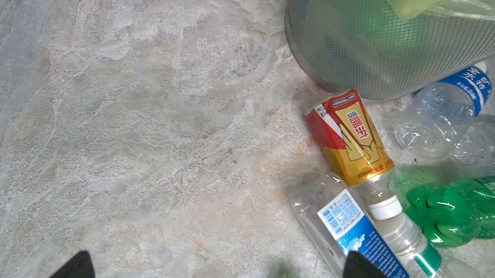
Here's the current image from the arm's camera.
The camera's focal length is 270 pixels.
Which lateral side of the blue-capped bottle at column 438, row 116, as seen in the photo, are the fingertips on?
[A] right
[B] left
[B] left
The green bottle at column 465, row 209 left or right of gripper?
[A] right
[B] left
[A] right
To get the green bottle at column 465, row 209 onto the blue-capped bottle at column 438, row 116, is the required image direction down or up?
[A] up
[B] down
[A] up
